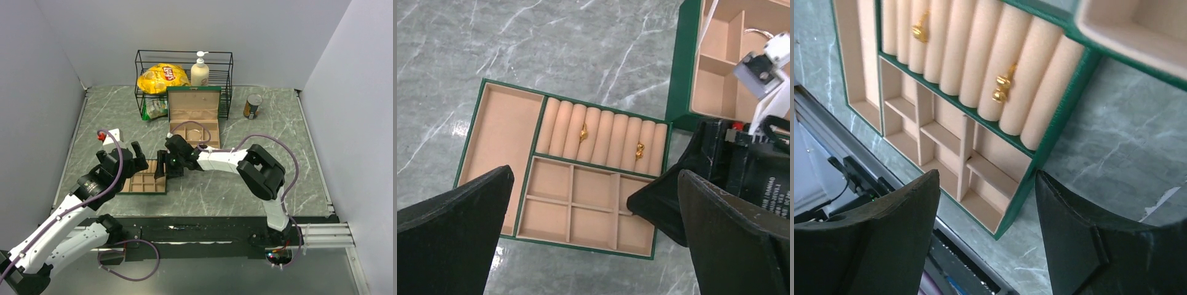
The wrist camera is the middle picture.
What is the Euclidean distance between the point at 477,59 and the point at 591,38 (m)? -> 0.135
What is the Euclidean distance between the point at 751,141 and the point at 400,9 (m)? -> 0.381
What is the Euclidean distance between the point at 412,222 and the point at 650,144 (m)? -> 0.279
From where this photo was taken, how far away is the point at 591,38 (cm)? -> 36.2
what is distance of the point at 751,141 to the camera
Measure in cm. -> 21.0
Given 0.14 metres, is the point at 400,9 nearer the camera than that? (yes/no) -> No.
